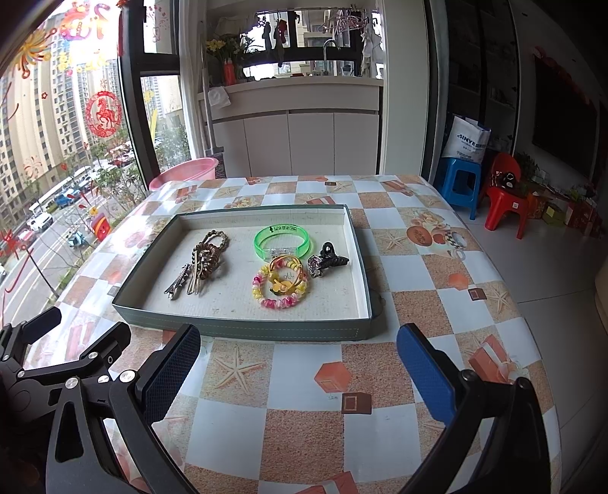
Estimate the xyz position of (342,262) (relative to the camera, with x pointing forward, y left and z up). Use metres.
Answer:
(0.285, -0.055, -0.004)

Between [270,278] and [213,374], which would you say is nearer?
[213,374]

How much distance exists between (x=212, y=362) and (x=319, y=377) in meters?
0.10

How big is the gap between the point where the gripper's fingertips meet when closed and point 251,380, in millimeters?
101

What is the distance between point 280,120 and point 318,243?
1283mm

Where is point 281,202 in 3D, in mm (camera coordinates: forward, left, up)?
(437, 32, 108)

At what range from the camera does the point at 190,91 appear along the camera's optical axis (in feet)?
3.62

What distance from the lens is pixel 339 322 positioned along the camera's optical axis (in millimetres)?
190

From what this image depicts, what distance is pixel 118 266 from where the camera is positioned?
12.24 inches

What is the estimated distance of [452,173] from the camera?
124.8cm

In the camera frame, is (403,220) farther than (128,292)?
Yes

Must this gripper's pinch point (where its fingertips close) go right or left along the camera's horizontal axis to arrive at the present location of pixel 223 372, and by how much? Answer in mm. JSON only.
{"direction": "left", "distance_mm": 71}

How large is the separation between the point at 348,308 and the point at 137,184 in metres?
1.31

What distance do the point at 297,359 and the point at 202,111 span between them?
1.62m

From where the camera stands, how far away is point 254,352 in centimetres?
21.0

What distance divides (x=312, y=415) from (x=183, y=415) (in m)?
0.12

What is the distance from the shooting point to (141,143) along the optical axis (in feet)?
3.05

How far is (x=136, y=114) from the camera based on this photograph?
2.691 ft

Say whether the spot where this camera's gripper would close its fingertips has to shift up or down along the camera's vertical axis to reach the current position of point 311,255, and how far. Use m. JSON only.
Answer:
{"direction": "up", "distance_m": 0.041}

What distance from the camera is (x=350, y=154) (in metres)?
1.39

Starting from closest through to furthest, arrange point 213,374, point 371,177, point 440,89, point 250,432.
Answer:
point 250,432 → point 213,374 → point 371,177 → point 440,89

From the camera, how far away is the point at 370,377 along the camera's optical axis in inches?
7.15

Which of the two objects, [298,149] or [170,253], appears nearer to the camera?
[170,253]

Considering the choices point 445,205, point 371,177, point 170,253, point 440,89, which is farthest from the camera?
point 440,89

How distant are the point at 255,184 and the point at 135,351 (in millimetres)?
429

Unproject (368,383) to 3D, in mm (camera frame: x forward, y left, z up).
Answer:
(178, -62, -108)

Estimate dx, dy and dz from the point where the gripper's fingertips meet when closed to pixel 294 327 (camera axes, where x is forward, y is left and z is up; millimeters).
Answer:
(69, 4, -23)
